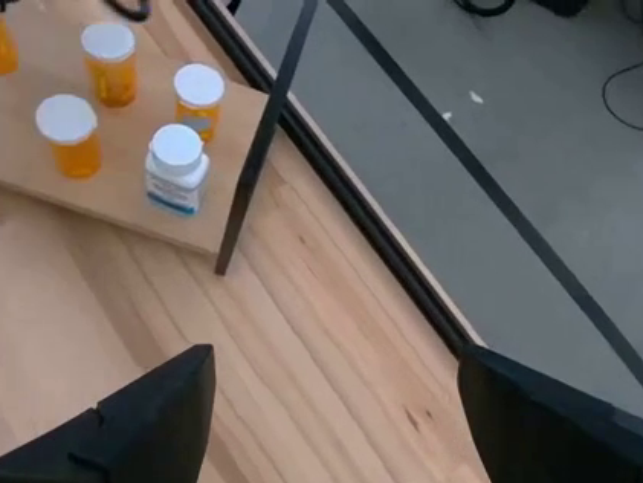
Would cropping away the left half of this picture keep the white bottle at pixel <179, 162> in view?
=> no
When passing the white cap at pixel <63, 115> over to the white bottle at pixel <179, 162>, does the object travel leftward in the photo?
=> no
